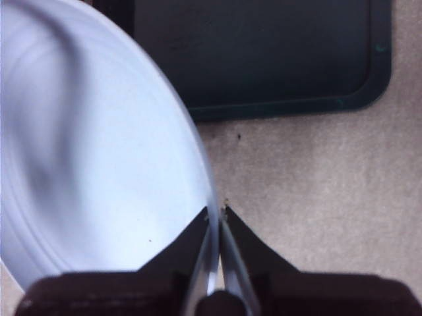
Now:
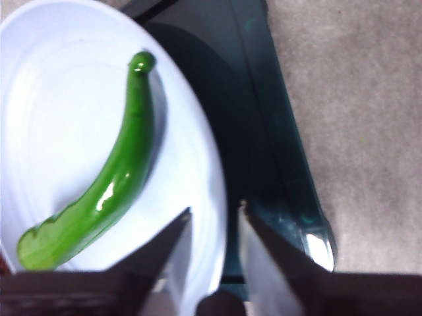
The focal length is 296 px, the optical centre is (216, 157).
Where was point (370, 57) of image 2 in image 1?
out of view
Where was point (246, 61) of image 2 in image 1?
out of view
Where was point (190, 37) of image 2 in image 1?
out of view
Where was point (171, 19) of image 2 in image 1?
out of view
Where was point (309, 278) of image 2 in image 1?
on the gripper
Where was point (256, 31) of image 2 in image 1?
out of view
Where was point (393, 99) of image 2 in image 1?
out of view
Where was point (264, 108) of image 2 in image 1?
out of view
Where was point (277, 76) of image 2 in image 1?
out of view
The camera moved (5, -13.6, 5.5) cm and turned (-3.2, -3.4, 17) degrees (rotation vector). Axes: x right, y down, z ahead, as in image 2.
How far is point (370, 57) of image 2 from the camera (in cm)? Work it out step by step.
Same point in image 1: out of view, so can't triangulate
Depth ~ 11.4 cm
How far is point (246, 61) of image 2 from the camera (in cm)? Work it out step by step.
Same point in image 1: out of view, so can't triangulate
Depth ~ 13.3 cm
